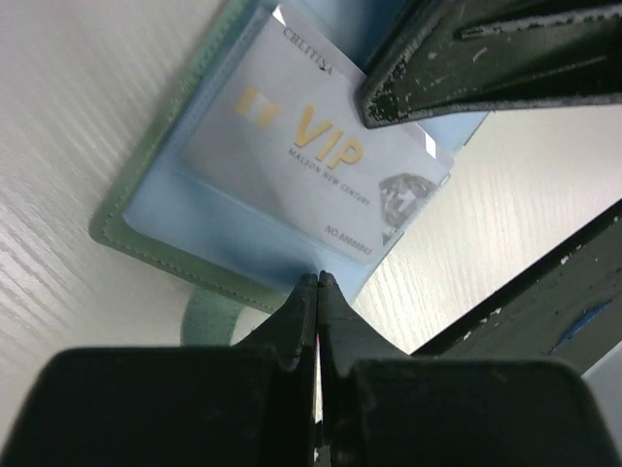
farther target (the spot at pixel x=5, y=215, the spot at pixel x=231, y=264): The spot at pixel x=231, y=264.
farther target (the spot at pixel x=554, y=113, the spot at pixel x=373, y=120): The spot at pixel x=554, y=113.
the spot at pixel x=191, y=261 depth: 5 inches.
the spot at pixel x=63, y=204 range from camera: 4 inches.
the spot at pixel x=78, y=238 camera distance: 5 inches.
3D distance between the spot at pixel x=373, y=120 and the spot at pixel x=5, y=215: 4 inches.
